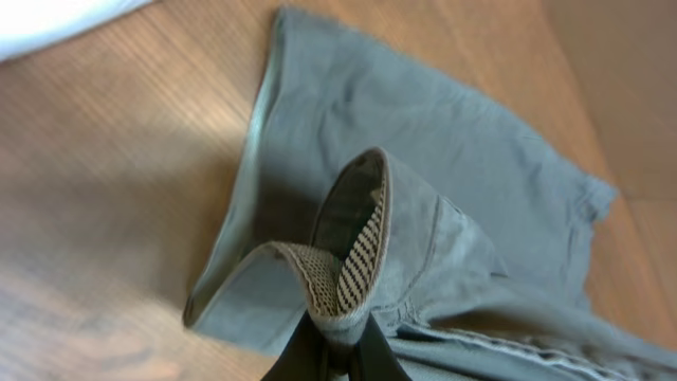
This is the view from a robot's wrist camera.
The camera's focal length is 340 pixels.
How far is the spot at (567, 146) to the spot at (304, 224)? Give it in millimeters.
398mm.

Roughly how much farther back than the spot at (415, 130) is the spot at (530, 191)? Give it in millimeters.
100mm.

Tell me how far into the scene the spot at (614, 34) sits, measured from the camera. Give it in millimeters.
391mm.

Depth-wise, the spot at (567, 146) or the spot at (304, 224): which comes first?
The spot at (304, 224).

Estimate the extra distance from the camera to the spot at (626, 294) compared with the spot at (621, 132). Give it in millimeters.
112mm.

